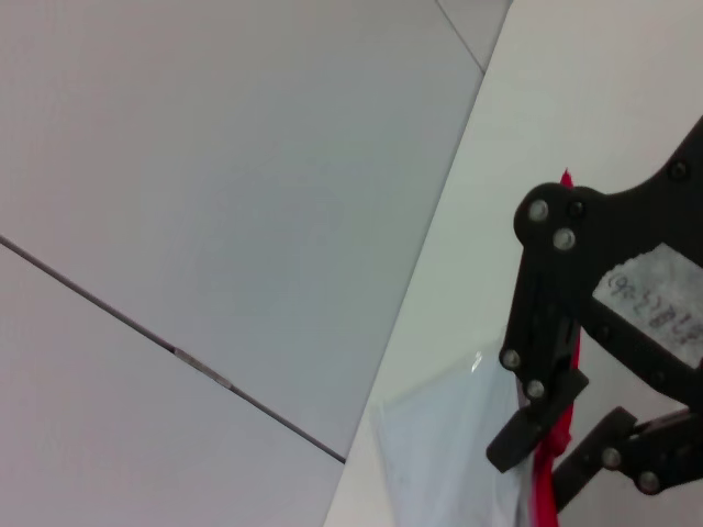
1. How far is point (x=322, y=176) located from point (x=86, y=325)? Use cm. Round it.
I get 20 cm.
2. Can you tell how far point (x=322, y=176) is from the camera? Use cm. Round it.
47 cm or so.
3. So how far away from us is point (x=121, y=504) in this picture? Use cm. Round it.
Close to 35 cm.
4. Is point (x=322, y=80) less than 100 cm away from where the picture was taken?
Yes.
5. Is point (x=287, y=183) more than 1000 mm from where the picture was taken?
No.
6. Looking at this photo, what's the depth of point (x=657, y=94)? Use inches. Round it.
Somewhere near 19 in.
